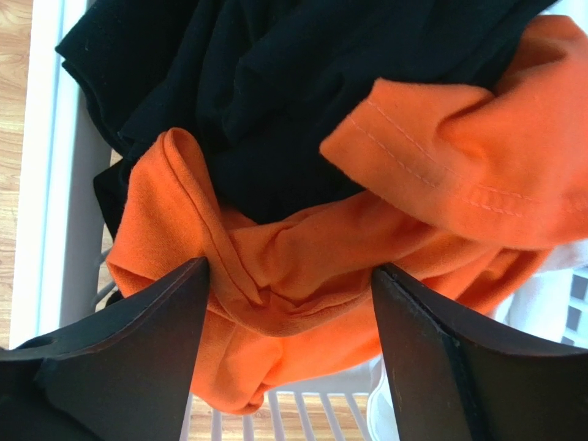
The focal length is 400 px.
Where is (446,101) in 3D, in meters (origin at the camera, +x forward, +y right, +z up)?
(0.111, 0.043, 0.034)

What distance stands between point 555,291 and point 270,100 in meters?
0.182

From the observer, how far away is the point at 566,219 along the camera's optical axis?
0.424 ft

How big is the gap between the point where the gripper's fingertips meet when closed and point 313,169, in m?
0.037

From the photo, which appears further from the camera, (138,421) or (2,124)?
(2,124)

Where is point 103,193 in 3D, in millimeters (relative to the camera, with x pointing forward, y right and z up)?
(156, -76, 11)

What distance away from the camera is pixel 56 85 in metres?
0.137

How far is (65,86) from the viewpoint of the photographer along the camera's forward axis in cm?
13.7

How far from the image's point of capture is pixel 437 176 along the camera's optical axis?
0.114 m

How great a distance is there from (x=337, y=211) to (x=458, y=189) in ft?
0.124

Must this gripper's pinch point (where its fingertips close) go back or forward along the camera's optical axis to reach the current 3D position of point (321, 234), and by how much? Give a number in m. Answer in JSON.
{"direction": "back", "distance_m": 0.019}

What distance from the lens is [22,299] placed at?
14.6 centimetres

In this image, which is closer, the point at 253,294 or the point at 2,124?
the point at 253,294

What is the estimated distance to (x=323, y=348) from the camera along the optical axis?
0.165 m

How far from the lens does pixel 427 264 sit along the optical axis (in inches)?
5.38

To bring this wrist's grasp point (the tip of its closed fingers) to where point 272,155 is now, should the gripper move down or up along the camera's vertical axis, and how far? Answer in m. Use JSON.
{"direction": "up", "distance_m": 0.039}

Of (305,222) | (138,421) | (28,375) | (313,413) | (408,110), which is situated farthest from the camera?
(313,413)

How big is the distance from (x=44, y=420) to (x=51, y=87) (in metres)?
0.121

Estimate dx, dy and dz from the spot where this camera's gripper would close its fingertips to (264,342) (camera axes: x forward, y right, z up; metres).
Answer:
(0.005, -0.010, -0.031)

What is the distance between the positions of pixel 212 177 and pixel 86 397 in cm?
8.9

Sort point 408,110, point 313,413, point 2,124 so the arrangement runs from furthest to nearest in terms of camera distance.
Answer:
point 313,413, point 2,124, point 408,110

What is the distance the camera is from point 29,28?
0.262m

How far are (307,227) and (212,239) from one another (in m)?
0.031

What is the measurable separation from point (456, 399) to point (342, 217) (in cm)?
6.9

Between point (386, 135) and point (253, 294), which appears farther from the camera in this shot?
point (253, 294)

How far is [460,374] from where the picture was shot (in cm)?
7.0

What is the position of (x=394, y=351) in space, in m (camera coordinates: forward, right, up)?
(0.116, 0.029, -0.038)
